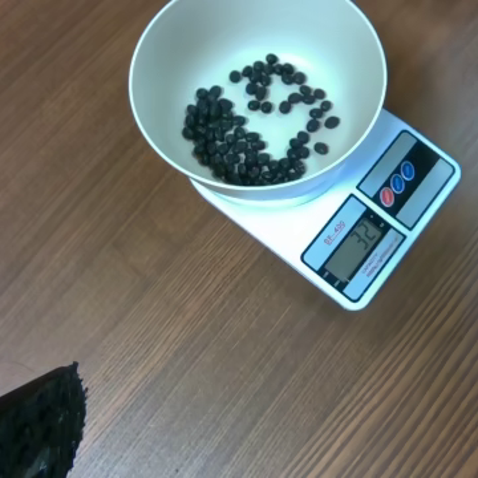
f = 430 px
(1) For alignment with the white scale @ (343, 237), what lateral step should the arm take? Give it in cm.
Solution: 3.9 cm right
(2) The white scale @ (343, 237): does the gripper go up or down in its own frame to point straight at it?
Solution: down
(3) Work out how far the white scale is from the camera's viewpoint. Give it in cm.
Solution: 33.4 cm
